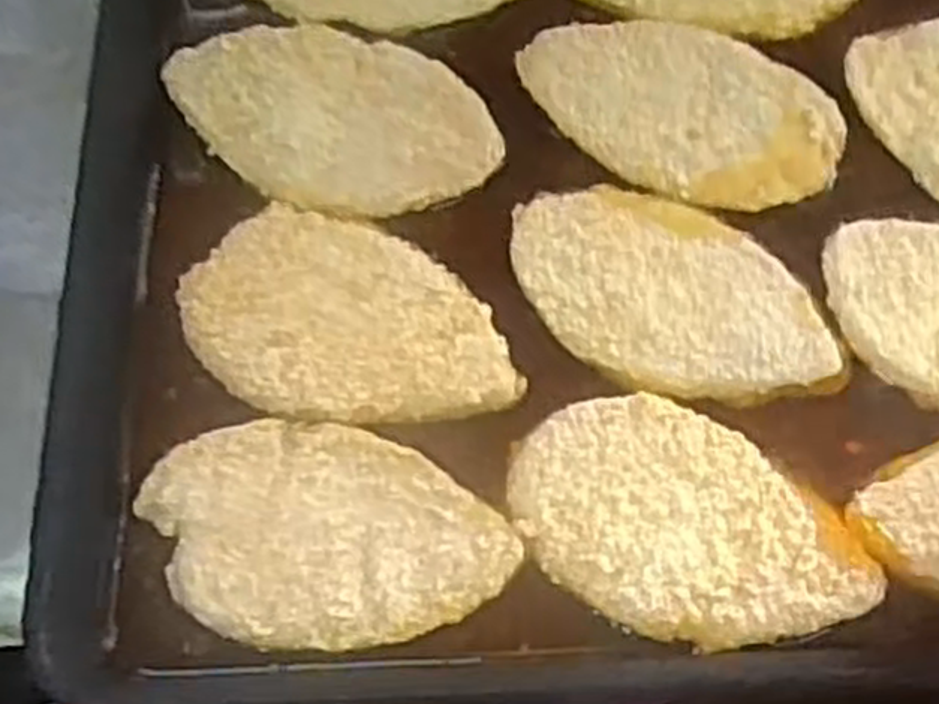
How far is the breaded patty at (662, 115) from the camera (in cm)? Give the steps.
Endpoints: (514, 55), (839, 164)
Actual size ~ 15.2 cm
Apparent size = sqrt((839 - 514)**2 + (164 - 55)**2) = 343 px
Focal length ~ 1180 px
Depth = focal length * actual size / apparent size = 1180 * 15.2 / 343 = 52.3 cm
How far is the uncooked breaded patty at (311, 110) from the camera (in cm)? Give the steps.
Endpoints: (161, 73), (504, 159)
Actual size ~ 15.5 cm
Apparent size = sqrt((504 - 161)**2 + (159 - 73)**2) = 354 px
Depth = focal length * actual size / apparent size = 1180 * 15.5 / 354 = 51.7 cm
